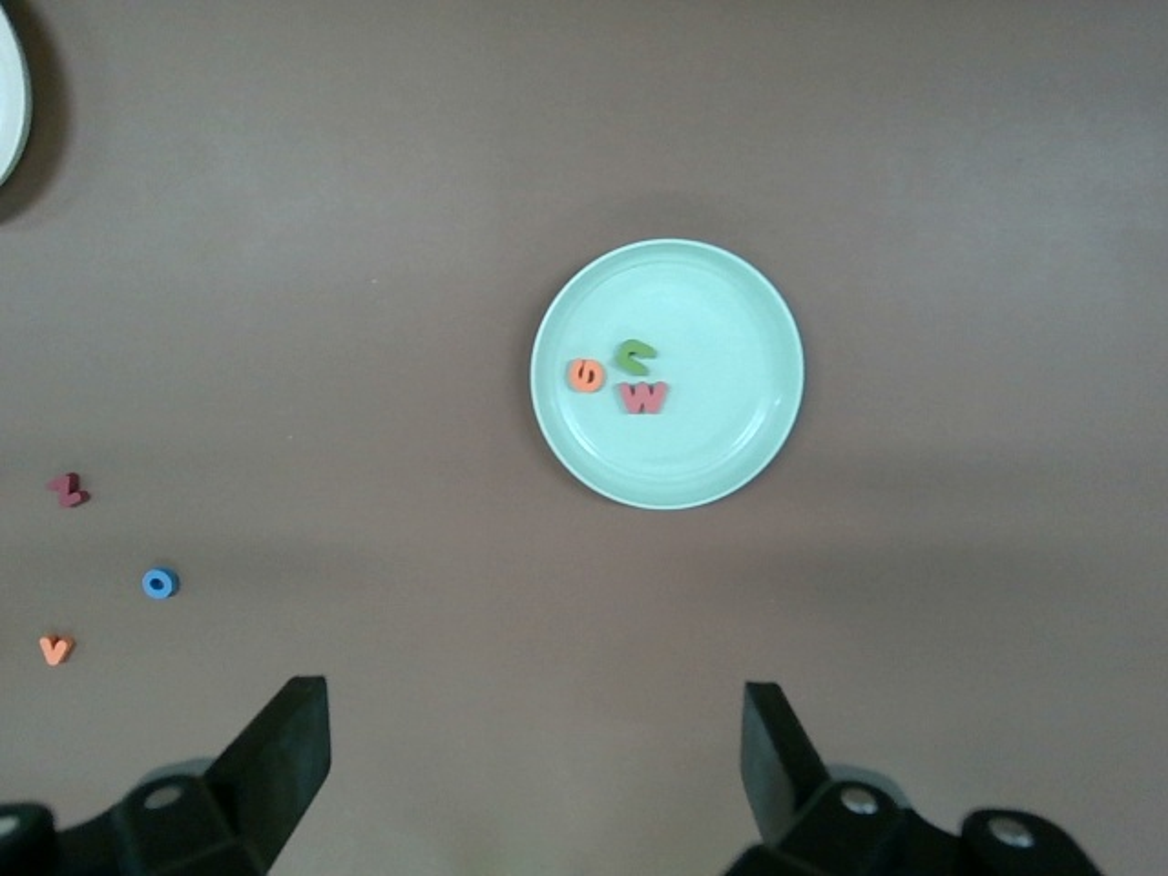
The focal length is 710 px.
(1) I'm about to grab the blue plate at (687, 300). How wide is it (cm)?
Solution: 19.8 centimetres
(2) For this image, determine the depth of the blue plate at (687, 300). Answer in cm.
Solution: 52.5 centimetres
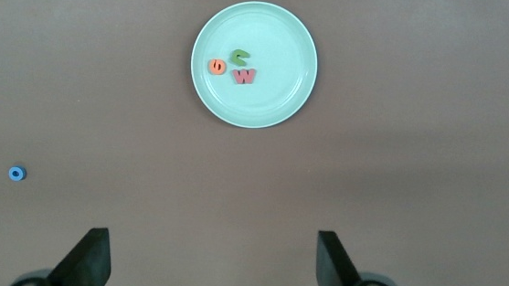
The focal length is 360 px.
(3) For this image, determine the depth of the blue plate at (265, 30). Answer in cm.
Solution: 56.7 centimetres
